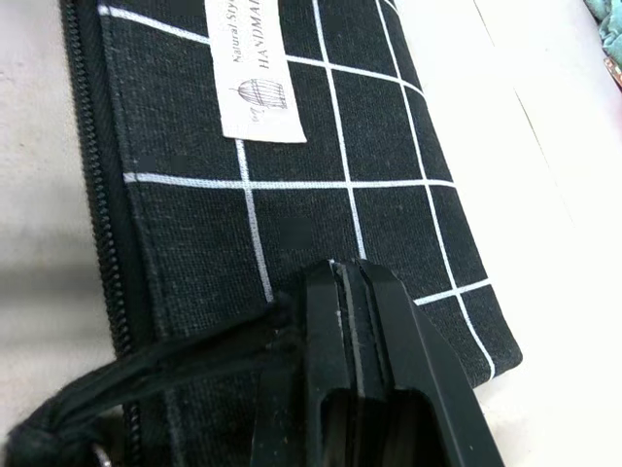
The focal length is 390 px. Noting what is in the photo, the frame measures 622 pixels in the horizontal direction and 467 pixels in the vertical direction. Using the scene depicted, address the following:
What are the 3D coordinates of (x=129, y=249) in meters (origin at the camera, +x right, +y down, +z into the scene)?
(-0.038, 0.004, 0.083)

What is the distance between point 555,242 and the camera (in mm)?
228

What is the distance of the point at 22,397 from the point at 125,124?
0.06 metres

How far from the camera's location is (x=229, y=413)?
0.266 ft

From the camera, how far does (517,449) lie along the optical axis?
142 millimetres

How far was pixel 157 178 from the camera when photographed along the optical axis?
3.50 inches

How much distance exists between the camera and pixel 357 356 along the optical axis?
6.3 cm

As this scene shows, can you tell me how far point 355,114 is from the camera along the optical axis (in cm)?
13.0

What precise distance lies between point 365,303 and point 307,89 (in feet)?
0.25

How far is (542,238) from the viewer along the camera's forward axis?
0.726 feet

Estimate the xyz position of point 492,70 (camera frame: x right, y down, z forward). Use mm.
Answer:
(132, -115, 269)

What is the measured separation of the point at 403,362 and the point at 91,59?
0.310ft

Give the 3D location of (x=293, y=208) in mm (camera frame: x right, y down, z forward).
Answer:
(-3, -7, 105)

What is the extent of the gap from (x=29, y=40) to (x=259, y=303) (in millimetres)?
90

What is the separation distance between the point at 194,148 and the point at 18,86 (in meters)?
0.05

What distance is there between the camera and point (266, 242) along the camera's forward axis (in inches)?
3.83

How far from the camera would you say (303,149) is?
114mm

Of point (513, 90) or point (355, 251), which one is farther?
point (513, 90)

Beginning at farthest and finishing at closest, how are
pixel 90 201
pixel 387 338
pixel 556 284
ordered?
pixel 556 284 → pixel 90 201 → pixel 387 338

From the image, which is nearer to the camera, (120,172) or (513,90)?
(120,172)

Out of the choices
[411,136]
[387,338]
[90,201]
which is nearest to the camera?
[387,338]

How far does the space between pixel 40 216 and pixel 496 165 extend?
0.22 m

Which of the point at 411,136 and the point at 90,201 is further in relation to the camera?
the point at 411,136
